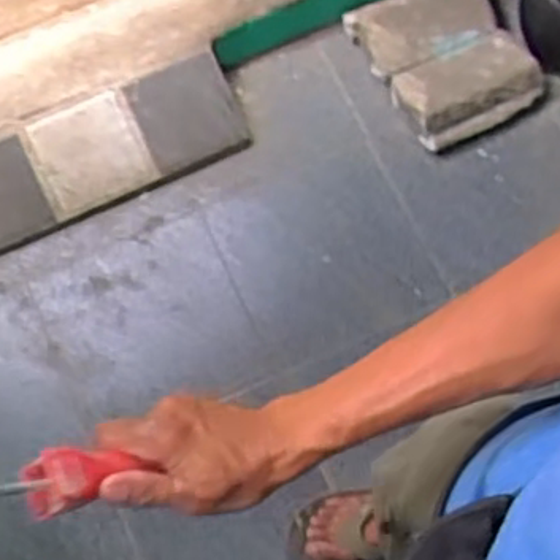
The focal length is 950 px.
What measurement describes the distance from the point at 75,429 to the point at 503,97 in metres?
0.874

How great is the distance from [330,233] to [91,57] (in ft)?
1.574

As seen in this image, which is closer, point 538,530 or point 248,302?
point 538,530

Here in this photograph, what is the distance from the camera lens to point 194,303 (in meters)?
1.505

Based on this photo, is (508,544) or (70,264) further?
(70,264)

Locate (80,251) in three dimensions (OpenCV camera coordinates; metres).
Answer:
(-0.325, -0.046, 1.522)

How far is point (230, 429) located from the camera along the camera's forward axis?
22.56 inches

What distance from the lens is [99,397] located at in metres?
1.453

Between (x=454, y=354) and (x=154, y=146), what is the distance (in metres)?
1.063

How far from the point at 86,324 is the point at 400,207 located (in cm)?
55.1

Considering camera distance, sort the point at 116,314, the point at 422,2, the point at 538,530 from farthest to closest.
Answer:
the point at 422,2, the point at 116,314, the point at 538,530

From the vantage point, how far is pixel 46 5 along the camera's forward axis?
167.1 cm

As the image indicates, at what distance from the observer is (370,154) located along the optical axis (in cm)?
162.1

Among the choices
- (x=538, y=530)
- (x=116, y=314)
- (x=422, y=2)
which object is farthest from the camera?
(x=422, y=2)

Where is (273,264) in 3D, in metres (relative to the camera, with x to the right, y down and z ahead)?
(-0.011, -0.025, 1.543)

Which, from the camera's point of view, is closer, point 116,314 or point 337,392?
point 337,392

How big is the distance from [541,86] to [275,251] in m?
0.528

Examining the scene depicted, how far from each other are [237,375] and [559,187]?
62.1 cm

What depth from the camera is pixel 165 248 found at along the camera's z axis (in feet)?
5.009

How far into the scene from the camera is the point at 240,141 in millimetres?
1576

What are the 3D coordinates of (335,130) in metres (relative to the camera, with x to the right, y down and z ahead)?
(0.093, -0.251, 1.623)

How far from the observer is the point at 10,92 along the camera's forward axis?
1.498 metres

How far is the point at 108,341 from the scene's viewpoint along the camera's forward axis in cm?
147.2
